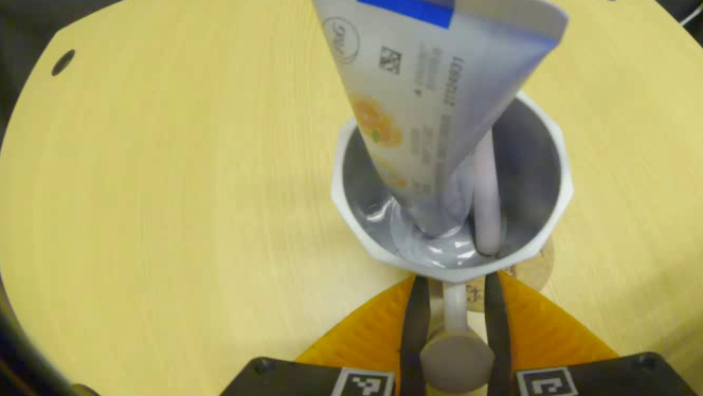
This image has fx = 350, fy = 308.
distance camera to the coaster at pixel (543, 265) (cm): 22.3
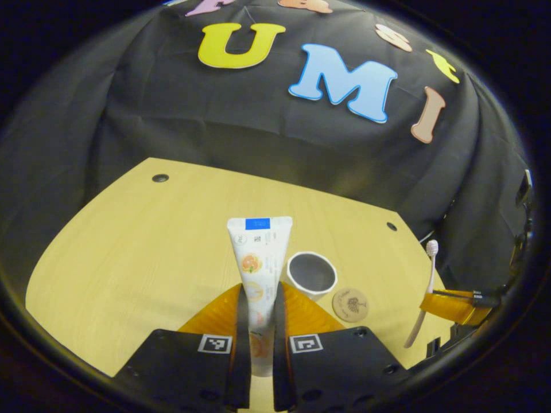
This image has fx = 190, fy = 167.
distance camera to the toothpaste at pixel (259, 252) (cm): 10.1
